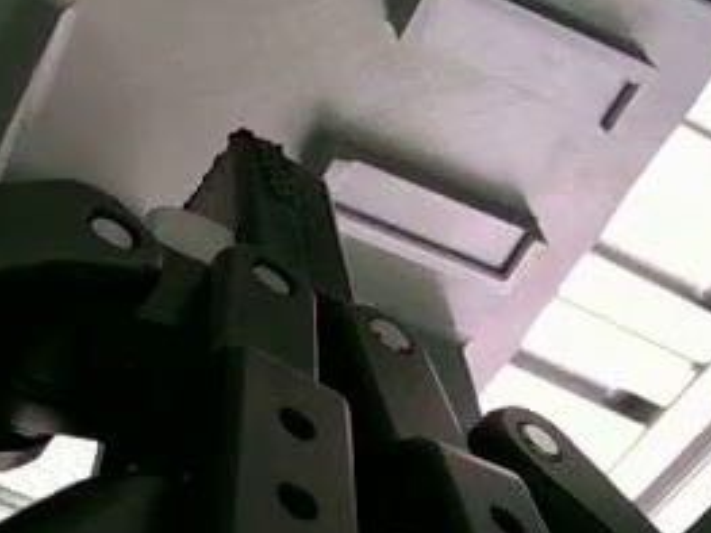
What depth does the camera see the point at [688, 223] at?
291 mm.
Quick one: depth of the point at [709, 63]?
261 mm.
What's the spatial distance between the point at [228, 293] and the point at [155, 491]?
31 mm.
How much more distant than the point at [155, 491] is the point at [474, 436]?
39 mm.
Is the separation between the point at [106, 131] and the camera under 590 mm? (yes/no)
Yes.
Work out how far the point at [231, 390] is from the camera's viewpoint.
96 mm.
